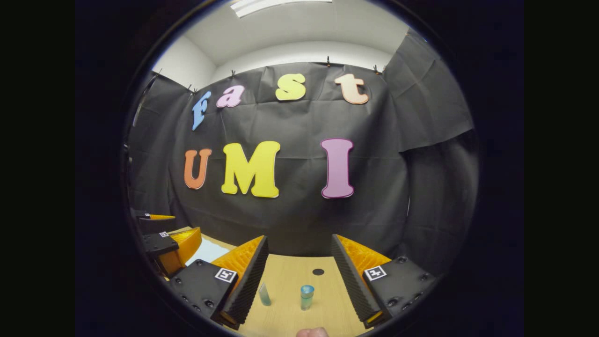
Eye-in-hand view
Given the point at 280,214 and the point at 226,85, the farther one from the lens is the point at 226,85.
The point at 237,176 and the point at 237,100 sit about 0.576 meters from each other.
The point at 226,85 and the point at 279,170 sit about 0.890 meters from each other.
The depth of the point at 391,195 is 0.665 meters.
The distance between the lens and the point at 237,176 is 0.776 meters.
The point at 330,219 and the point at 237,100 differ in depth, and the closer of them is the point at 330,219.
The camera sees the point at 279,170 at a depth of 0.735 meters.
